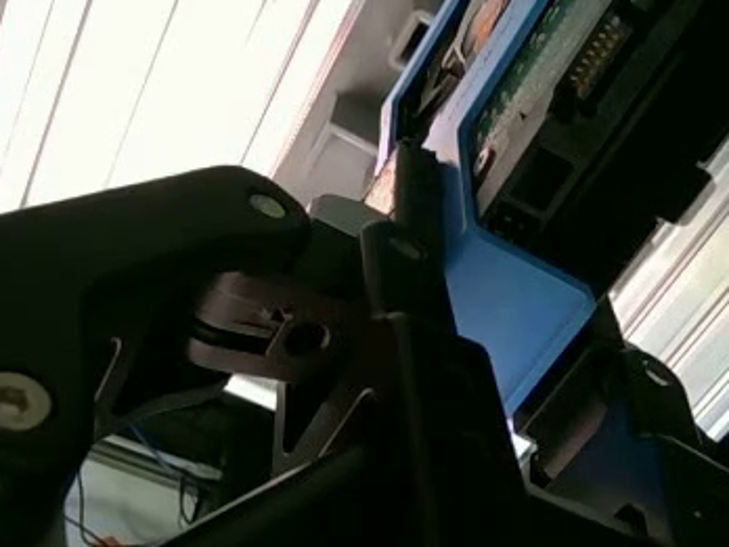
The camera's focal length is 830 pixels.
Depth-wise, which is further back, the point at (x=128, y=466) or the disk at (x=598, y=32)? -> the point at (x=128, y=466)
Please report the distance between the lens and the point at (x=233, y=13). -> approximately 0.43 m
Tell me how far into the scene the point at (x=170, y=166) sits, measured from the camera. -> approximately 0.48 m
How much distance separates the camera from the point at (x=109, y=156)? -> approximately 0.47 m
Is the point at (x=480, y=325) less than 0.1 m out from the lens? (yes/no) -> no
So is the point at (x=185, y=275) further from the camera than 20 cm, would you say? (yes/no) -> no
